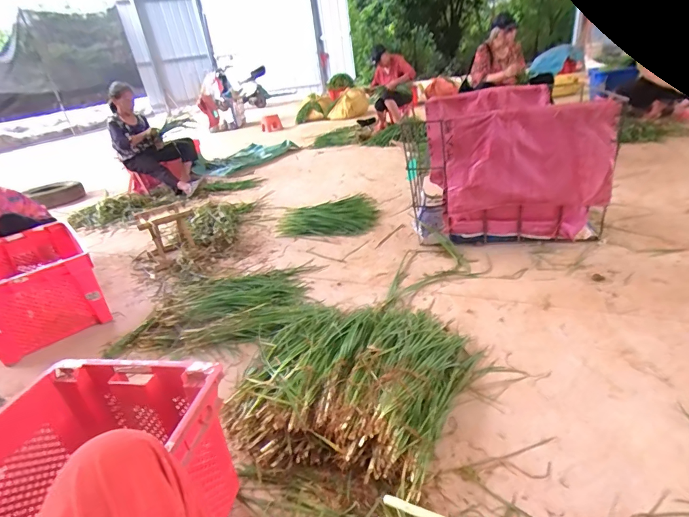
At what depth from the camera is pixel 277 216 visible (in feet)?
7.525

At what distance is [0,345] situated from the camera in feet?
4.992

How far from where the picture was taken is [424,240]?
1757 mm

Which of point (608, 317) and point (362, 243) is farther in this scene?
point (362, 243)

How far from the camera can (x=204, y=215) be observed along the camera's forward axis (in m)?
2.343

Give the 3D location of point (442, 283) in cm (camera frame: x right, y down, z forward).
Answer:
(38.0, 9.5, 149.5)

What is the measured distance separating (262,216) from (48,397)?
5.702 feet

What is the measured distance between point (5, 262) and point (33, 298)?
2.174 feet

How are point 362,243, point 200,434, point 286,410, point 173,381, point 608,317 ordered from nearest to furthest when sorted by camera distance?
point 200,434 < point 173,381 < point 286,410 < point 608,317 < point 362,243

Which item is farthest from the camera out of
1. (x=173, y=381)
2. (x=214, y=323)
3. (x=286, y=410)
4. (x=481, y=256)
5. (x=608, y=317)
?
(x=481, y=256)

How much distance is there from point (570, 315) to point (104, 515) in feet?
4.157

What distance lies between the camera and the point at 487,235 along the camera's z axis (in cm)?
168.0

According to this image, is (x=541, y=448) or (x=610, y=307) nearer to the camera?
(x=541, y=448)

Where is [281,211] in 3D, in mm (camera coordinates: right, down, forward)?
(-392, -295, 2406)

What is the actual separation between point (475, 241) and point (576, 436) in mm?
976

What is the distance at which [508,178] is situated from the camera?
152.6 cm

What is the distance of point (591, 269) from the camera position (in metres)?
1.422

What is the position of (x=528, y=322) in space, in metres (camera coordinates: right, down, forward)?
(0.581, 0.204, 1.220)

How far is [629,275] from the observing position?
1.364m

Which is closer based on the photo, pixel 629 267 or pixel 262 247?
pixel 629 267

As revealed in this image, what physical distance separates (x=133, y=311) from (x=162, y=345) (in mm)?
424

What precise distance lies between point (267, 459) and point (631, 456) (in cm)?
78.9

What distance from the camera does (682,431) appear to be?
837 mm
